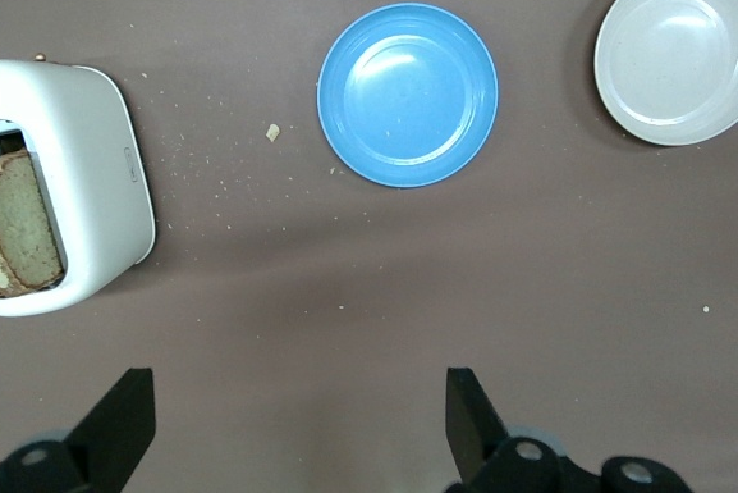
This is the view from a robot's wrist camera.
Need depth of the plate located at <407, 86> from the camera. [centimeters] Use a full sentence.
The distance between the lens and the plate located at <407, 86> is 55.3 cm.
How far back from the lens is the top bread slice located at <5, 218> in centimeters? Use a full sentence.
From the lens, the top bread slice located at <5, 218> is about 36.9 cm away.
Estimate the plate located at <407, 86>'s real width, not how big it looks in the image. [centimeters] Use a full sentence.
Measured across, the plate located at <407, 86> comes to 19.8 cm.
What's the as-the-crow-flies distance from the top bread slice located at <5, 218> to the plate located at <407, 86> in centimeters? Use a full sentence.
A straight line from the top bread slice located at <5, 218> to the plate located at <407, 86> would be 40.1 cm long.
